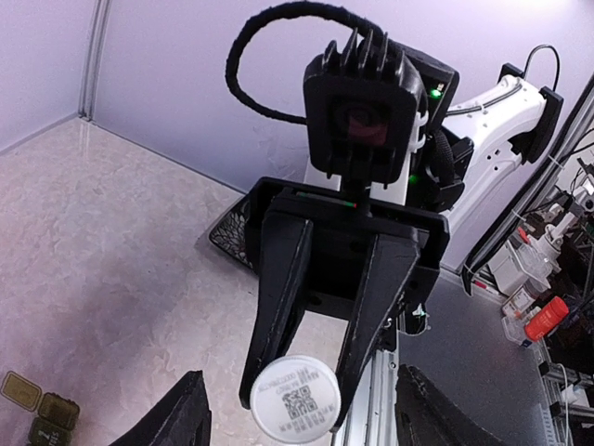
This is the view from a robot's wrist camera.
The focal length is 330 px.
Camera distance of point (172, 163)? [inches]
24.8 inches
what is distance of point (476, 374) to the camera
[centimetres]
49.0 centimetres
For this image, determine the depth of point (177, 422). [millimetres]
68 millimetres
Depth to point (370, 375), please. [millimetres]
422 millimetres
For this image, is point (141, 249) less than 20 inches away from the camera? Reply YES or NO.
YES
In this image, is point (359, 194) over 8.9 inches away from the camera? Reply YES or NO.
NO
